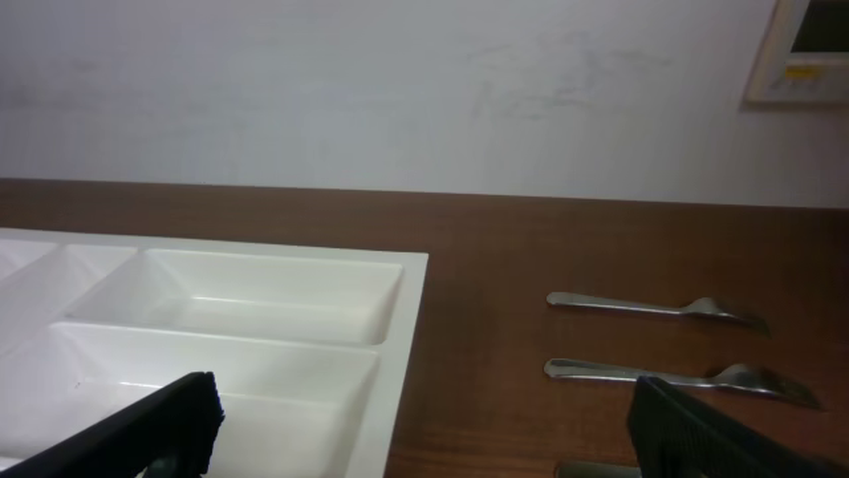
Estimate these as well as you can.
Always grabbing the rightmost remaining item in view, which of the metal spoon at column 706, row 307 or the handle at column 559, row 298 gets picked second?
Answer: the handle
Between the metal spoon at column 706, row 307 and the image centre, which has the larger pixel x-coordinate, the centre or the object?
Answer: the object
Measuring x from the photo's centre, increasing to the right, is the handle at column 559, row 298's horizontal error negative or positive?
Answer: positive
